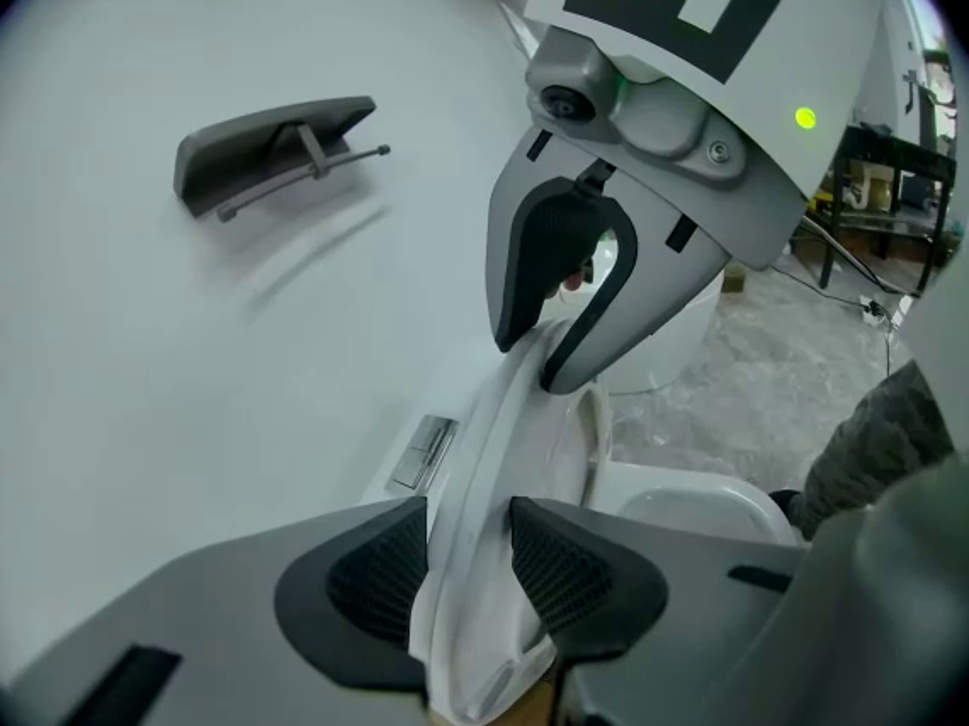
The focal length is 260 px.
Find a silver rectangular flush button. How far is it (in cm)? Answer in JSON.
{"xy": [425, 453], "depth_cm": 23.4}
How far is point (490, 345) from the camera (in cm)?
32.7
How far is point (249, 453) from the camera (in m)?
0.24
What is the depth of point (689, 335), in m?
0.71
